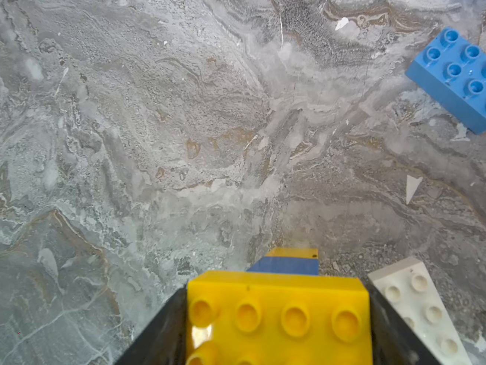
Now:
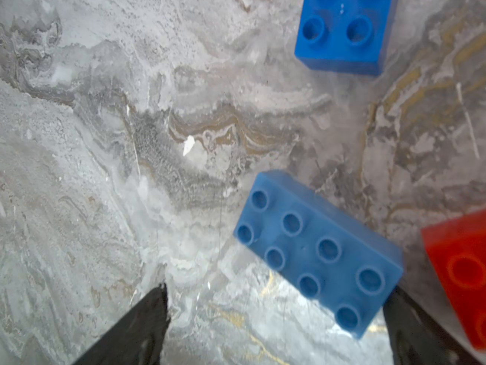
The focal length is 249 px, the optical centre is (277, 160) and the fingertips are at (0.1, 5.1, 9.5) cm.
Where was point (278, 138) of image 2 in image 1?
[422, 23]
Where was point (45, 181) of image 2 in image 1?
[139, 44]
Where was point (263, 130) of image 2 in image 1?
[411, 18]
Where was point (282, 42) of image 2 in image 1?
out of view
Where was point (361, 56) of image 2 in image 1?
out of view
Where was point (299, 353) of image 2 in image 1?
[427, 159]
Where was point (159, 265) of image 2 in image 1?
[293, 111]
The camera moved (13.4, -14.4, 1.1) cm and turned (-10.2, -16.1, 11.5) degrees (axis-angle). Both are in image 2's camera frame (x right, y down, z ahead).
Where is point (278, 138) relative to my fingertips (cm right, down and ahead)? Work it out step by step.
Same point in image 1: (422, 23)
Lens distortion: small
Without the rotation = (422, 23) rotated by (10.2, 16.1, -11.5) degrees = (522, -138)
Shift in y = -138 − 138 = -276 px
Pixels from centre = -138 − 160 = -298 px
Depth = (focal length × move down − pixels from centre × move ahead) ÷ shift = (249 × (-14.4) − (-298) × 1.1) ÷ (-276) = (-3585.6 − (-327.8)) ÷ (-276) = -3257.8 ÷ (-276) = 11.8 cm
Right of the camera = (x − centre x) × depth ÷ focal length = (278 − 277) × 11.8 ÷ 249 = 0.0 cm
Down from the camera = (y − centre y) × depth ÷ focal length = (138 − 160) × 11.8 ÷ 249 = -1.0 cm
Offset = (right, down, depth) − fingertips = (0.0, -1.0, 11.8) − (0.1, 5.1, 9.5) = (-0.1, -6.1, 2.3) cm
Would the fingertips close on that exact spot? no
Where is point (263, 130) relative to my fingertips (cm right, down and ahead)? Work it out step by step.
Same point in image 1: (411, 18)
Lens distortion: small
Without the rotation = (411, 18) rotated by (10.2, 16.1, -11.5) degrees = (502, -138)
Shift in y = -138 − 130 = -268 px
Pixels from centre = -138 − 160 = -298 px
Depth = (focal length × move down − pixels from centre × move ahead) ÷ shift = (249 × (-14.4) − (-298) × 1.1) ÷ (-268) = (-3585.6 − (-327.8)) ÷ (-268) = -3257.8 ÷ (-268) = 12.2 cm
Right of the camera = (x − centre x) × depth ÷ focal length = (263 − 277) × 12.2 ÷ 249 = -0.7 cm
Down from the camera = (y − centre y) × depth ÷ focal length = (130 − 160) × 12.2 ÷ 249 = -1.5 cm
Offset = (right, down, depth) − fingertips = (-0.7, -1.5, 12.2) − (0.1, 5.1, 9.5) = (-0.8, -6.6, 2.7) cm
Would the fingertips close on that exact spot? no
